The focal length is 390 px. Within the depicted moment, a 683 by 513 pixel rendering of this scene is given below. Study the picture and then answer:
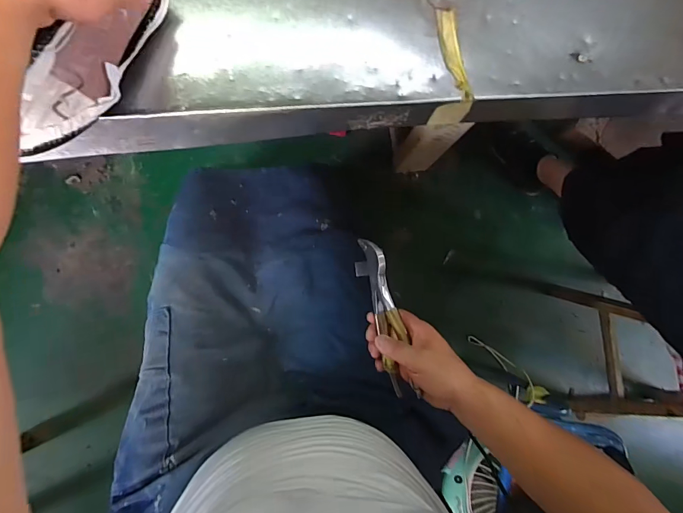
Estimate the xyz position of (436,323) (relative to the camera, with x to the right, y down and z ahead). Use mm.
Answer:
(275, 193, 1119)

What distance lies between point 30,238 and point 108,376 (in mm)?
412

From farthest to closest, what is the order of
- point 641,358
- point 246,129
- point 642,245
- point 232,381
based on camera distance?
point 641,358 → point 642,245 → point 232,381 → point 246,129

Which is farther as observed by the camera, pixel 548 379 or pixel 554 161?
pixel 548 379

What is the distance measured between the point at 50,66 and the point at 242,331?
379mm

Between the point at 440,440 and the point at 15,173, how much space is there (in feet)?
1.924

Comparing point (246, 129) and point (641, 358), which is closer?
point (246, 129)

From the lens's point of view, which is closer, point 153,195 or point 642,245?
point 642,245

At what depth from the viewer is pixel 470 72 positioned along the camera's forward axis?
1.471 ft

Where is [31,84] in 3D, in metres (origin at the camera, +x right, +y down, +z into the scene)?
(-0.258, -0.143, 0.322)

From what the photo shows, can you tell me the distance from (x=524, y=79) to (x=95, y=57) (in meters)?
0.454

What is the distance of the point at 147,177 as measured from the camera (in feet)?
3.413

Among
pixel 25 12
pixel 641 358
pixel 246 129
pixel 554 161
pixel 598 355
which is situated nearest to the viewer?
pixel 25 12

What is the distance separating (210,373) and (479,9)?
574mm

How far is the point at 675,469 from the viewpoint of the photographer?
131.6 cm

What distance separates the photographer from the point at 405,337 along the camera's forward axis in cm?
45.3

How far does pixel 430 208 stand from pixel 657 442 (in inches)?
44.80

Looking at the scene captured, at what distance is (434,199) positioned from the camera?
3.727ft

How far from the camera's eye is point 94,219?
3.485 feet

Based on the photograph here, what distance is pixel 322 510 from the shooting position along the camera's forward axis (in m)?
0.339

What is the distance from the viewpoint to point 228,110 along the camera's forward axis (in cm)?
41.5

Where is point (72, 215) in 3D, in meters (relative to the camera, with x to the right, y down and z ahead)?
(-0.726, -0.111, 1.048)

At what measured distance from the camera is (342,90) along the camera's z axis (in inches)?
16.98
